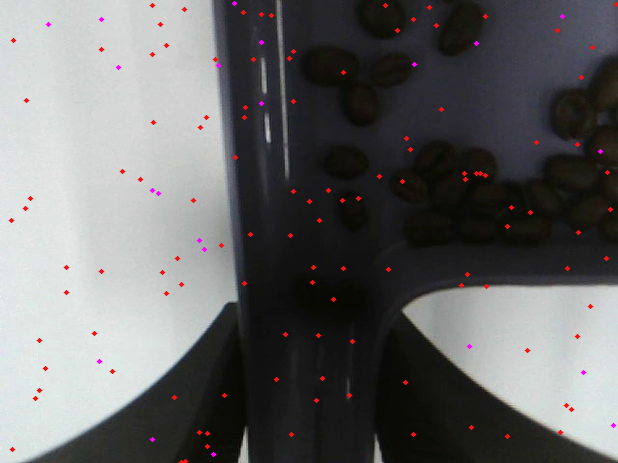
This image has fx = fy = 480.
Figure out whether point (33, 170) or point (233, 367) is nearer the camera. point (233, 367)
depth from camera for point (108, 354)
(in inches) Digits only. 6.7
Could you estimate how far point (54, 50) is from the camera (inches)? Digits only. 5.6
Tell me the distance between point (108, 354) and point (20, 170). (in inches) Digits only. 2.7
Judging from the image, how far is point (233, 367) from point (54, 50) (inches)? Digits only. 4.4
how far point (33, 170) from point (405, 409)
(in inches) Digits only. 5.2
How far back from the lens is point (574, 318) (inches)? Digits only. 6.5
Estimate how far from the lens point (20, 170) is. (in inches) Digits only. 6.0
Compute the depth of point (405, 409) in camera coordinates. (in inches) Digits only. 3.4
